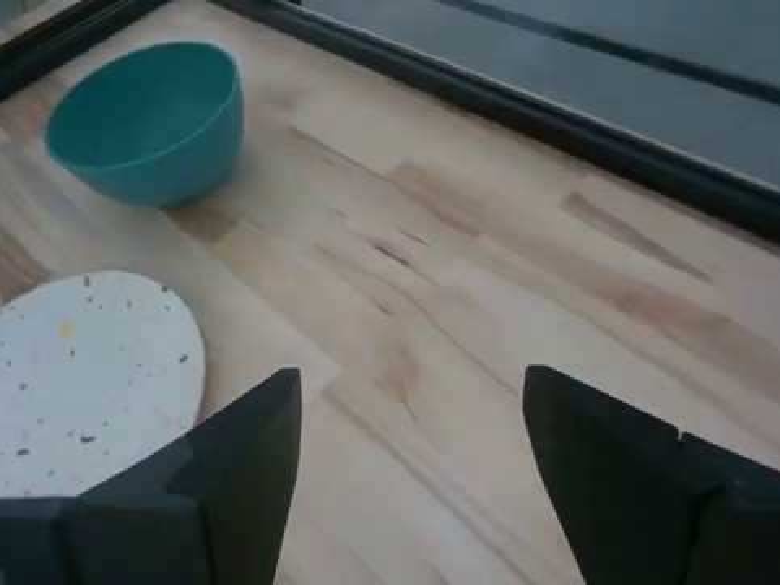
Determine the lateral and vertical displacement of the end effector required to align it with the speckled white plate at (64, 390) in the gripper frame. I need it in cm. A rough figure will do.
Move 20 cm to the left and 12 cm down to align with the speckled white plate at (64, 390).
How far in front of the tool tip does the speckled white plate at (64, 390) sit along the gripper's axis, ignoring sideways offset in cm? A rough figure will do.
The speckled white plate at (64, 390) is 20 cm ahead.
